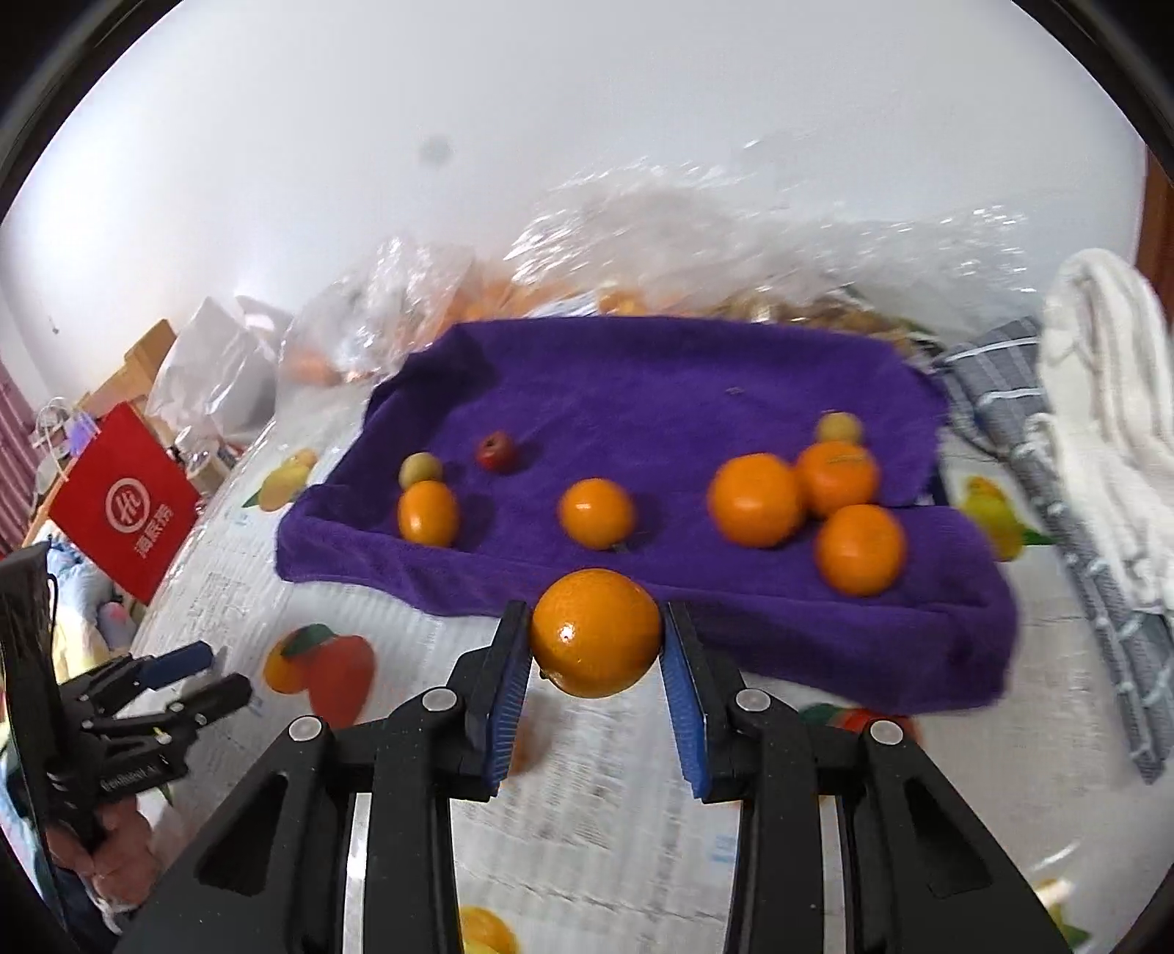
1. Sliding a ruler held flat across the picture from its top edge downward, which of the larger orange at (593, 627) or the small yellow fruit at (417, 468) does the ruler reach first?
The small yellow fruit
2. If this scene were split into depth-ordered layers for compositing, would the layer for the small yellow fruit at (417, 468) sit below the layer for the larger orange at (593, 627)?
Yes
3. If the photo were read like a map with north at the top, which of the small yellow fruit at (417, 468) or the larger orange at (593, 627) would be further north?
The small yellow fruit
